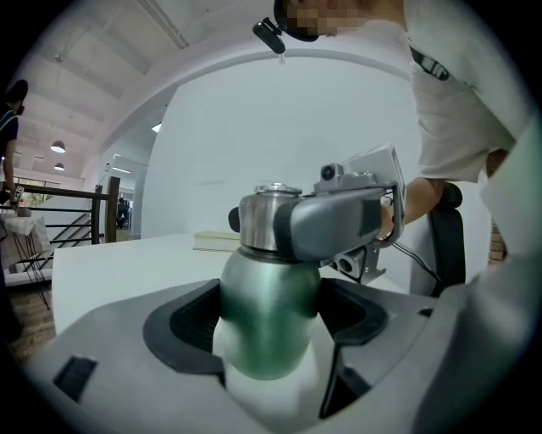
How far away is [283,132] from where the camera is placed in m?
0.582

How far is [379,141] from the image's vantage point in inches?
19.51

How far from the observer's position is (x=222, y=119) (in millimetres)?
646

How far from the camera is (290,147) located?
1.887 ft

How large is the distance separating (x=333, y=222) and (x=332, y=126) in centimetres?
73.0

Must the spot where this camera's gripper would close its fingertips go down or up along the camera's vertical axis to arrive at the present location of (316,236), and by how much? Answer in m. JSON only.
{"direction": "up", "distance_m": 0.044}

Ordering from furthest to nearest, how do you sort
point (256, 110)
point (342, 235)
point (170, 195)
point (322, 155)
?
1. point (170, 195)
2. point (256, 110)
3. point (322, 155)
4. point (342, 235)

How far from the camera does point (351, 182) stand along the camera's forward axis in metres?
0.118

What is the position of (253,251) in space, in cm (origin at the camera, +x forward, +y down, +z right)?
(8.0, 2.2, -1.1)

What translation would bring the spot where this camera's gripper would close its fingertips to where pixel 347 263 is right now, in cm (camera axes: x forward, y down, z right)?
(1.8, -0.1, 7.9)

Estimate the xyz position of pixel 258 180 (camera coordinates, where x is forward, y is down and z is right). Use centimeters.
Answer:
(59.8, -17.7, -5.6)

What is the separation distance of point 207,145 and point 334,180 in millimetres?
785

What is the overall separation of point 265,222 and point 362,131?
31.38 inches

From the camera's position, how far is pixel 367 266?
0.109 meters

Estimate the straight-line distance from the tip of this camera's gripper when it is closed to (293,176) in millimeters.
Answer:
528

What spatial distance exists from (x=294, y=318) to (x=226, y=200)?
0.618 m

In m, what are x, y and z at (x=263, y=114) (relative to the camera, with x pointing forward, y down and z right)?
(0.602, -0.570, -0.037)

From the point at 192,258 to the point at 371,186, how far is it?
403 mm

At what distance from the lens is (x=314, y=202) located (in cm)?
6.0

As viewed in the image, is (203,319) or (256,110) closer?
(203,319)

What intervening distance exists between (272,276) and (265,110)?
82.9 cm

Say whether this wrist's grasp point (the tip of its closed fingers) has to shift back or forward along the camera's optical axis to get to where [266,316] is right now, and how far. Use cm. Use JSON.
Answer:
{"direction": "back", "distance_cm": 4.1}

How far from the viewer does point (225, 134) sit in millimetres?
637

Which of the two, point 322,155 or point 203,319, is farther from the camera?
point 322,155

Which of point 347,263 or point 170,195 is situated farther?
point 170,195

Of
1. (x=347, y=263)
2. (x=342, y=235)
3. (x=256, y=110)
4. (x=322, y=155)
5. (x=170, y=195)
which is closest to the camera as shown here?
(x=342, y=235)

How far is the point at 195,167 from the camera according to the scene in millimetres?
664
